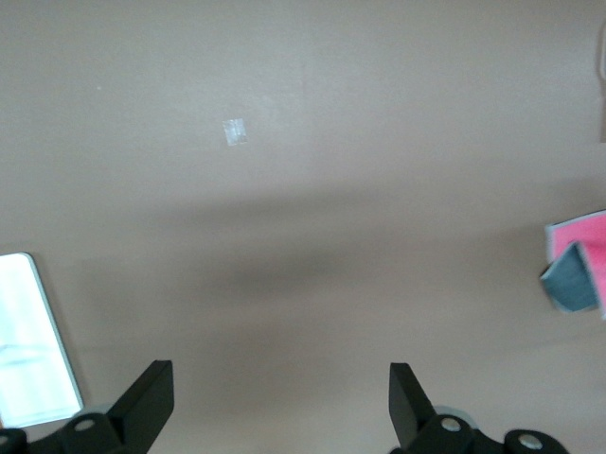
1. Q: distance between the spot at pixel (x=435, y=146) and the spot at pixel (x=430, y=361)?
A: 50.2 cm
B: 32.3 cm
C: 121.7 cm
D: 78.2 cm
B: 32.3 cm
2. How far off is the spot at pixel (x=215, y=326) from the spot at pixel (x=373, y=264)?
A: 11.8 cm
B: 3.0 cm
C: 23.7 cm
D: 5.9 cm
C: 23.7 cm
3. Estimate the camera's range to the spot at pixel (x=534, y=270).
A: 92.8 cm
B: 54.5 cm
B: 54.5 cm
